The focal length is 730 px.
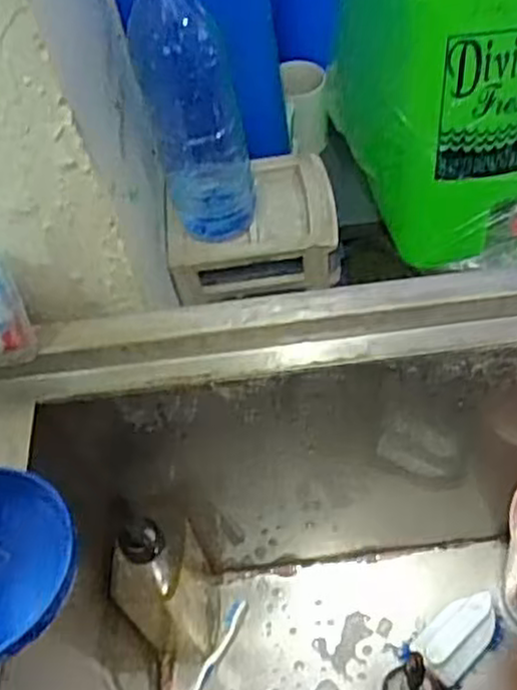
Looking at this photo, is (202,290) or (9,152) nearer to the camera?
(9,152)

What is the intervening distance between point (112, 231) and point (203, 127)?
171 mm

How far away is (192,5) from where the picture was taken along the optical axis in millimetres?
575

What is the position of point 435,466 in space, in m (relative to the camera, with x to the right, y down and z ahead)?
(0.217, 0.148, 0.868)

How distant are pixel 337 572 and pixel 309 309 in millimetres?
426

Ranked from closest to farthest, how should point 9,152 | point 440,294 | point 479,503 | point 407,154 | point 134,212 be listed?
point 9,152 → point 440,294 → point 134,212 → point 407,154 → point 479,503

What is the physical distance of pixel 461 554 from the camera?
82.7 centimetres

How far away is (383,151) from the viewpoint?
74.4cm

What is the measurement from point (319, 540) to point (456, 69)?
1.753 feet

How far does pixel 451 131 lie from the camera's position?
27.63 inches

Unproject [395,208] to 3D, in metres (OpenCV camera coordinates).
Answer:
(0.149, -0.148, 0.784)

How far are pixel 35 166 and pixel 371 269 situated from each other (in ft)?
1.497

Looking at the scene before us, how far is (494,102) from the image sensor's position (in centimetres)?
68.2

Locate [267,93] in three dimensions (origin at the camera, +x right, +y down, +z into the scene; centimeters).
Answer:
(1.7, -40.0, 118.6)

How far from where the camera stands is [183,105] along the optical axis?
0.618 metres

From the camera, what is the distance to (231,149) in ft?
2.189

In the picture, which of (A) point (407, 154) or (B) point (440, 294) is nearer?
(B) point (440, 294)

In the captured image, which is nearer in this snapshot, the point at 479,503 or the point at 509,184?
the point at 509,184

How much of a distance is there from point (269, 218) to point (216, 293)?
92 millimetres

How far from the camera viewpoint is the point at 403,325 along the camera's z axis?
53.7 cm

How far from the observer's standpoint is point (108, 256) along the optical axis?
533 mm

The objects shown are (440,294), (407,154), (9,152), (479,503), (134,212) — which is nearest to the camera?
(9,152)

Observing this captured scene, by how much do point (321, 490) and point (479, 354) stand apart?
41.0cm
